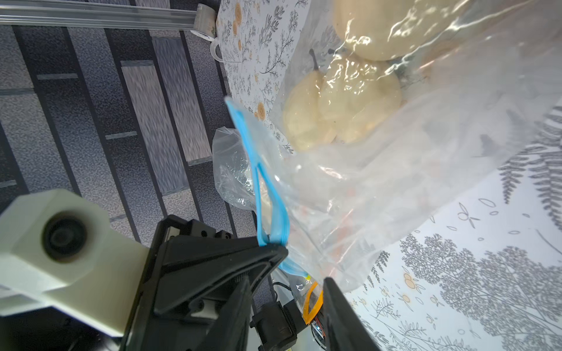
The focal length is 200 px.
Q: How much should the claw move across and up or down to aim at the pear at 360,99? No need to be exact.
A: Right by 66 mm and up by 67 mm.
Q: How much more forward travel do the fingers need to be level with the pear at 360,99? No need to be exact.
A: 124 mm.
